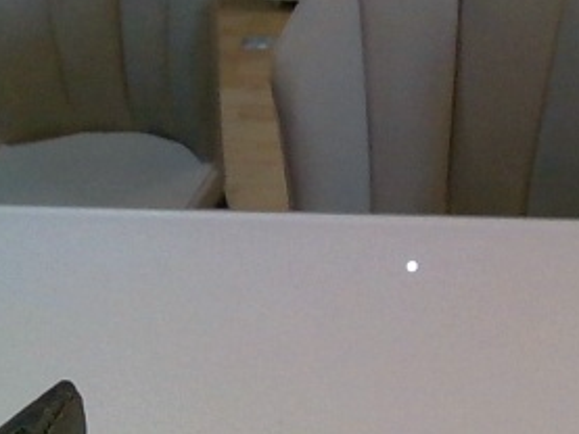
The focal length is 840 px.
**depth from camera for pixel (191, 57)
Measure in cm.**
138.4

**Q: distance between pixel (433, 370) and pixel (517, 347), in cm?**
7.3

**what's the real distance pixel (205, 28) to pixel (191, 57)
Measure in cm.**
5.5

